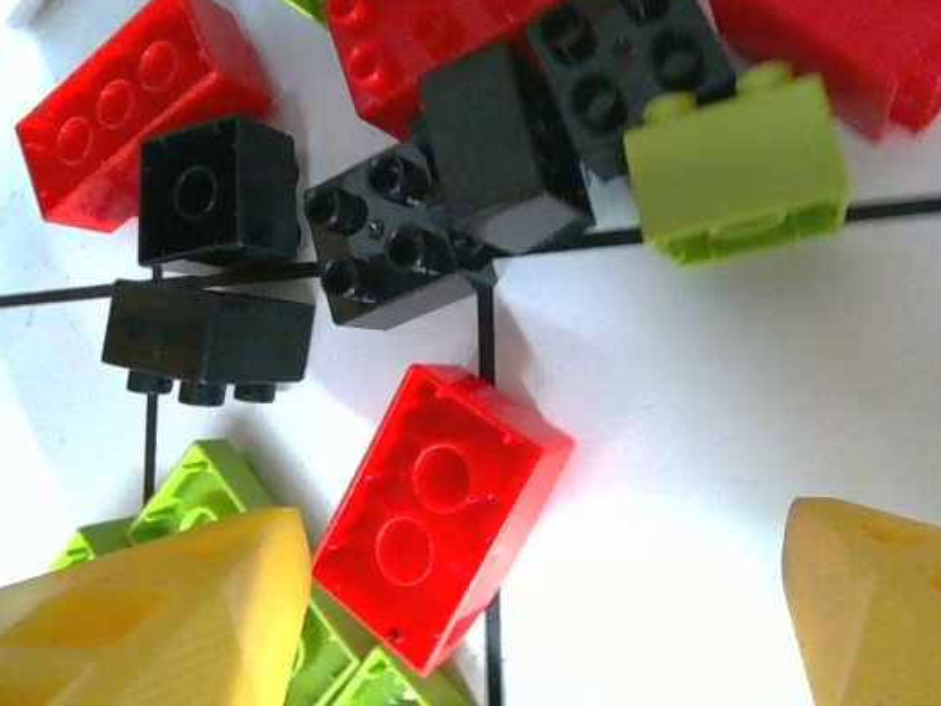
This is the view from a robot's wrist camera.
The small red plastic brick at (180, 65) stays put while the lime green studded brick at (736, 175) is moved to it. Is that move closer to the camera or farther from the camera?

farther

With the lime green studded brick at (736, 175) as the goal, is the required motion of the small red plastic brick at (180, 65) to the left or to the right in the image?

right

